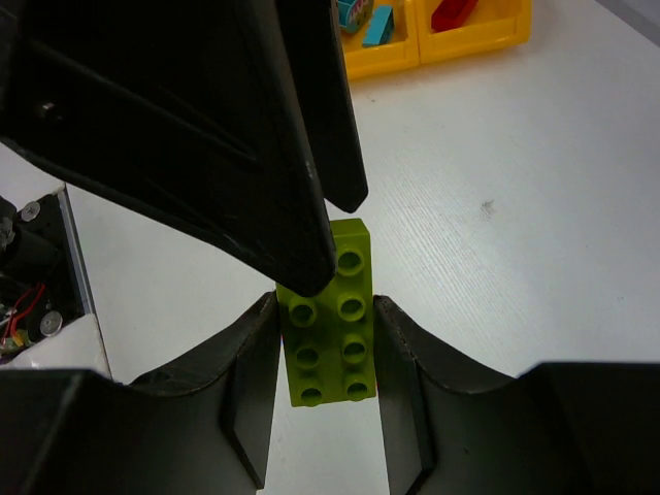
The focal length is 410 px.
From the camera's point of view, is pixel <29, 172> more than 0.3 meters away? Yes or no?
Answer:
yes
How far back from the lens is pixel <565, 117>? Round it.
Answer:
0.43 meters
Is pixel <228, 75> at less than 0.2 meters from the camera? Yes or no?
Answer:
yes
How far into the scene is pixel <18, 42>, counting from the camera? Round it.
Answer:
0.07 meters
